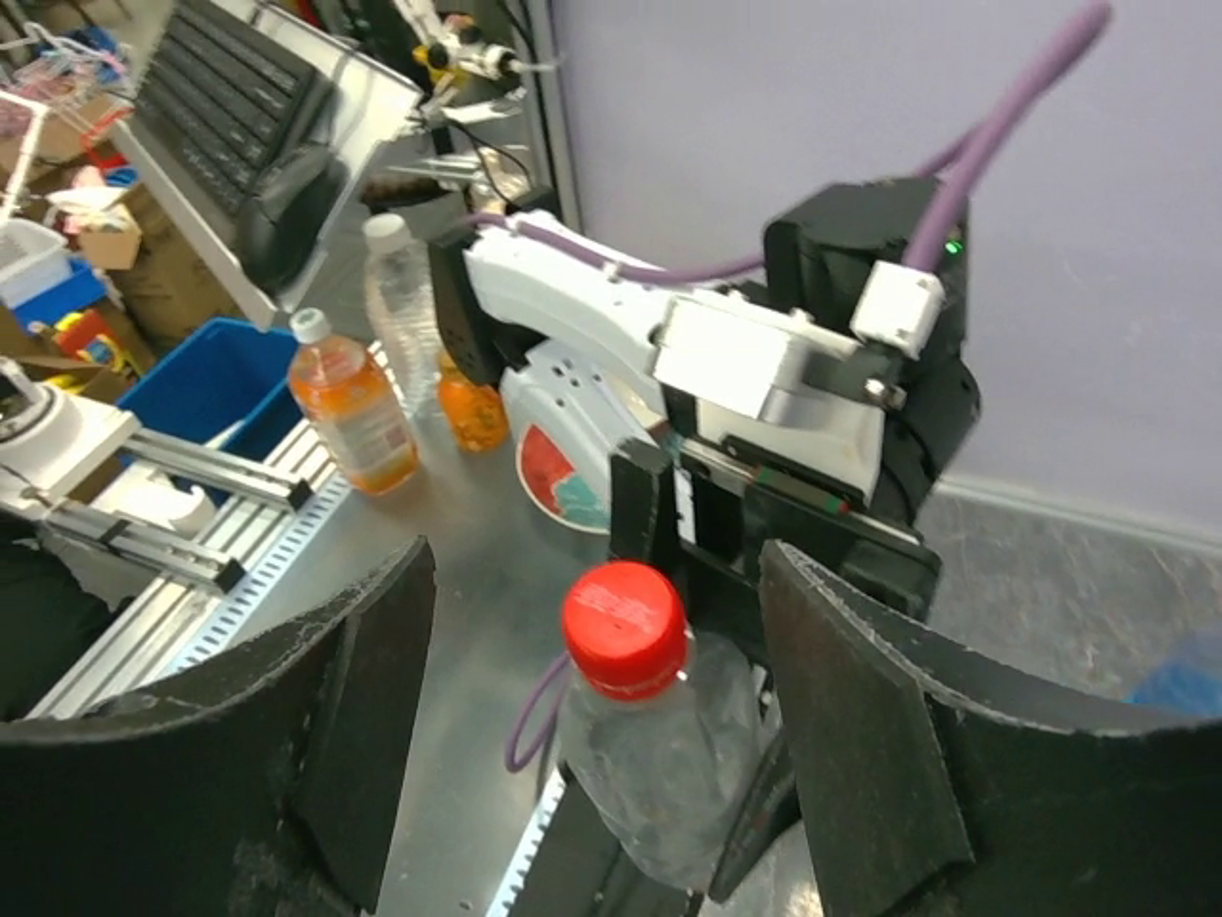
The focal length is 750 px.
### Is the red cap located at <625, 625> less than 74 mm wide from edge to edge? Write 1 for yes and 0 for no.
1

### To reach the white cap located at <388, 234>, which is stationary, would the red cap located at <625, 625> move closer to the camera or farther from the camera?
farther

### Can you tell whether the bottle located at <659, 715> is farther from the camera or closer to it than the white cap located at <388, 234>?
closer

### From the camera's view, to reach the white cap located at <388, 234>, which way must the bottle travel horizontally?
left

